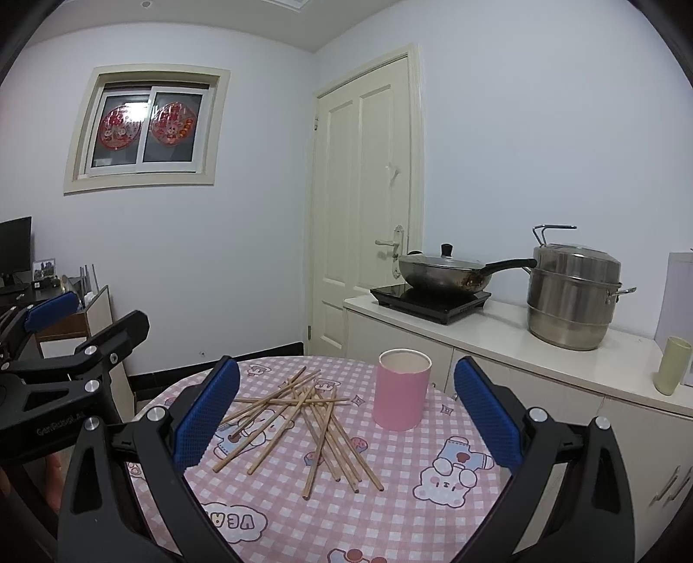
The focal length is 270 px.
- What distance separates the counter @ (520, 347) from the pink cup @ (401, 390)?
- 350 millimeters
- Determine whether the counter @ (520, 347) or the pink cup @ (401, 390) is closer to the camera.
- The pink cup
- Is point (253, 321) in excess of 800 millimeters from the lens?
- Yes
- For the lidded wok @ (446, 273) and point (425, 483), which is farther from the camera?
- The lidded wok @ (446, 273)
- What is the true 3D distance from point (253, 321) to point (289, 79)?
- 1833 millimeters
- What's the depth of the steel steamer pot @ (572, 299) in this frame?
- 442 millimeters
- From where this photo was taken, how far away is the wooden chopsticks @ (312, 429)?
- 350 millimeters
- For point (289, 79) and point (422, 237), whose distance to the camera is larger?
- Point (289, 79)
